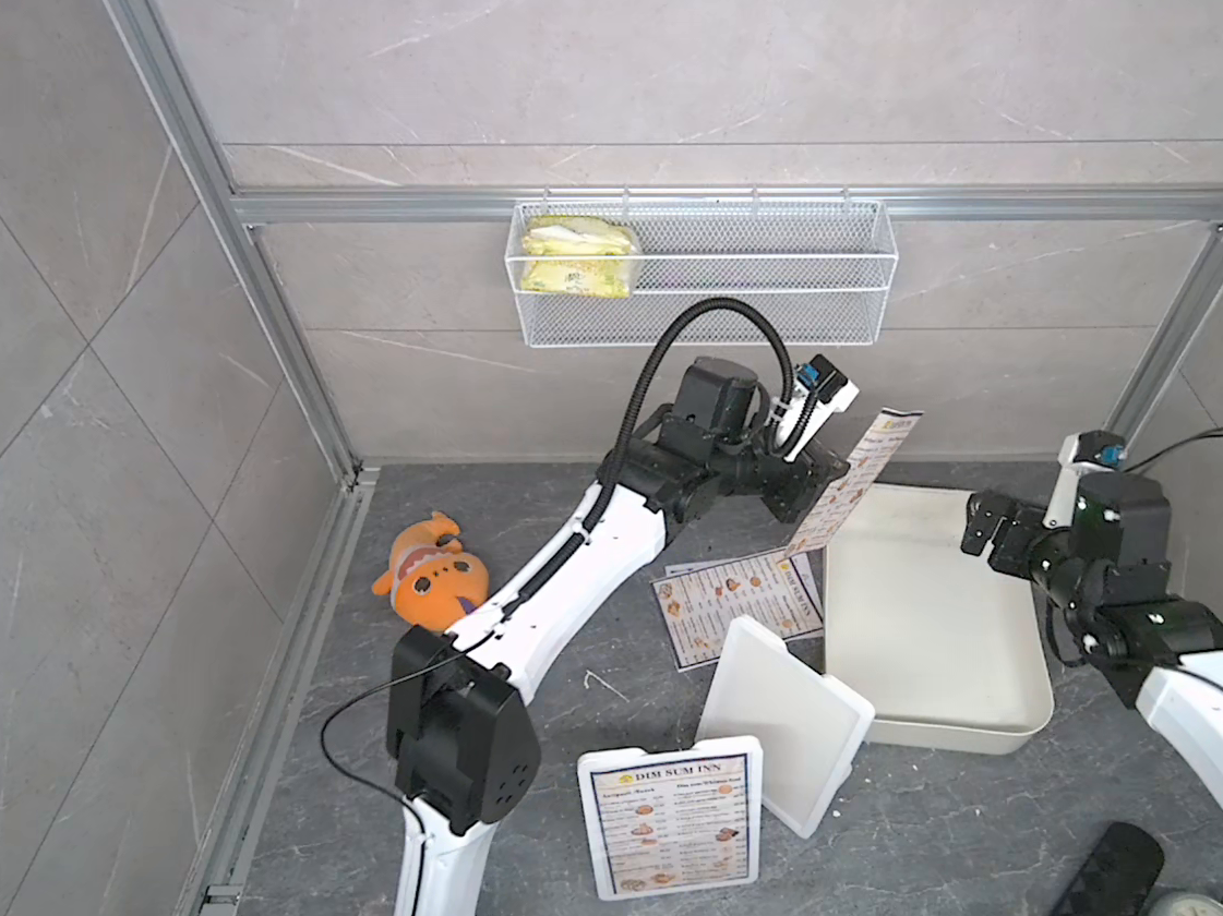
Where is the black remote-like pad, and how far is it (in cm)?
(1111, 894), 80.5 cm
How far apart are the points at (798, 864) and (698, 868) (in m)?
0.116
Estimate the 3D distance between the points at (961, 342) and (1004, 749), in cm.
55.2
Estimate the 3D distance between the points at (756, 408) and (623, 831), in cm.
41.9
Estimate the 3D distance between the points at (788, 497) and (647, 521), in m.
0.185
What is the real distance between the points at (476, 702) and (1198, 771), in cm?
47.4
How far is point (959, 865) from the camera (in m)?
0.857
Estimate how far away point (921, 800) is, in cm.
90.0
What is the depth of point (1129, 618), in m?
0.569
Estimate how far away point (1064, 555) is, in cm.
67.7
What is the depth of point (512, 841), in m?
0.873
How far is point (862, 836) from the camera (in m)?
0.874
